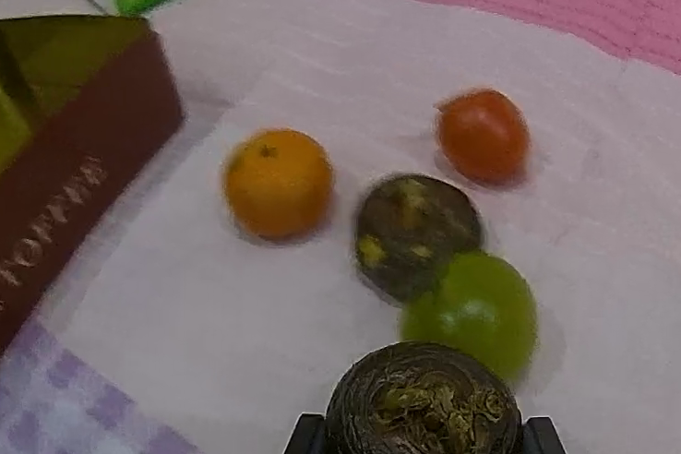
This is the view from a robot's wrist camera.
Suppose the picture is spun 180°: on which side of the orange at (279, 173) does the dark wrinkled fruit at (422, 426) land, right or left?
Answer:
Left
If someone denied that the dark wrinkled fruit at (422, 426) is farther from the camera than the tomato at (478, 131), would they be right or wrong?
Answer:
Right
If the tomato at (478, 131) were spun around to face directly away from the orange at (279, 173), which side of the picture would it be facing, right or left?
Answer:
Right
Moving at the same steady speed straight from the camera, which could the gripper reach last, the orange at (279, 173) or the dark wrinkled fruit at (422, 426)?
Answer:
The orange
